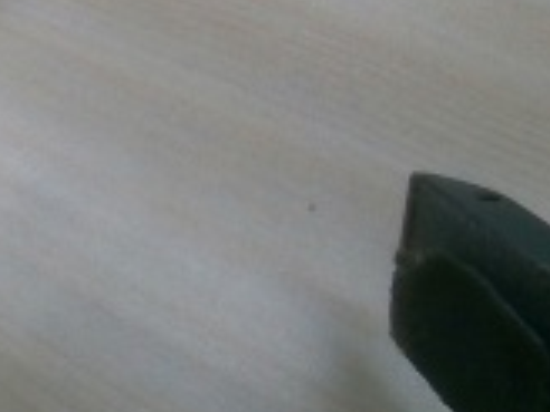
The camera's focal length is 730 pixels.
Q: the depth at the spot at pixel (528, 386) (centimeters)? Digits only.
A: 7.9
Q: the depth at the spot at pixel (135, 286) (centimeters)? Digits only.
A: 12.7
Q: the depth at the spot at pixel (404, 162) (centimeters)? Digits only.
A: 14.5
